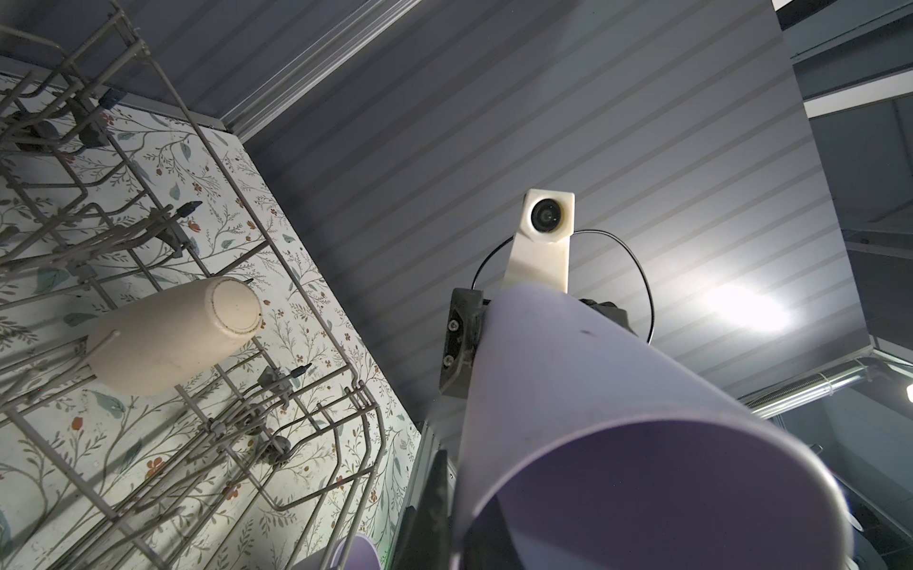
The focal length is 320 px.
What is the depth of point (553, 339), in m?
0.100
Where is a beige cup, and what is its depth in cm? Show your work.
Location: (172, 335)
Opposite edges: (156, 293), (193, 376)
Span in pixels = √((193 − 156)² + (376 − 293)²) = 91 px
True span ≈ 6.9 cm
Distance from the camera = focal length × true span / span in pixels = 320 × 6.9 / 91 = 24.3 cm
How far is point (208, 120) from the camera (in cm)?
58.8
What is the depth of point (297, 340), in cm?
52.3
